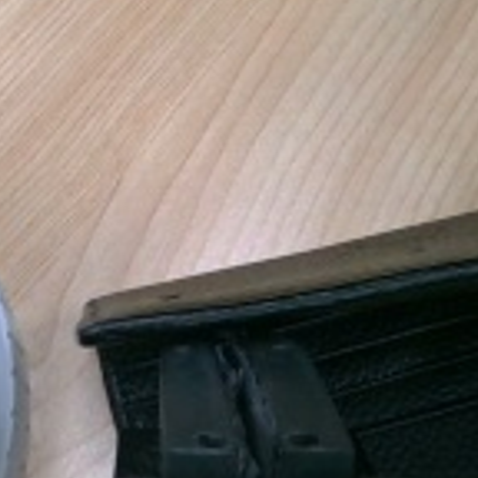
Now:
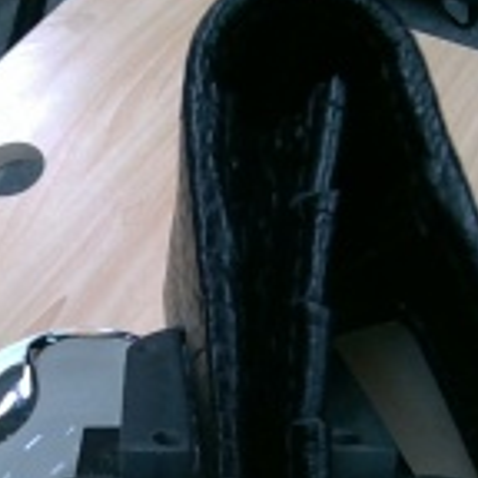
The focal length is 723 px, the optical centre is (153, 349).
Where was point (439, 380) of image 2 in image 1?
moved
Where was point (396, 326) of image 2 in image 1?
moved
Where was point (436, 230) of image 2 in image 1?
moved
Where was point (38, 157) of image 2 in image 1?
out of view
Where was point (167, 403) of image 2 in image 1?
on the gripper
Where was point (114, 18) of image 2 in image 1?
out of view
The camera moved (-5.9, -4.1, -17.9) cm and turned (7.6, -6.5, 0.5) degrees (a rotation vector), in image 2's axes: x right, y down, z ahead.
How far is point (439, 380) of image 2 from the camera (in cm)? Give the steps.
Same point in image 1: it moved, so can't triangulate
Depth by eye ≈ 10.0 cm
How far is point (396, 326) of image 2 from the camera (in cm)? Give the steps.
Same point in image 1: it moved, so can't triangulate
Depth by eye ≈ 10.7 cm
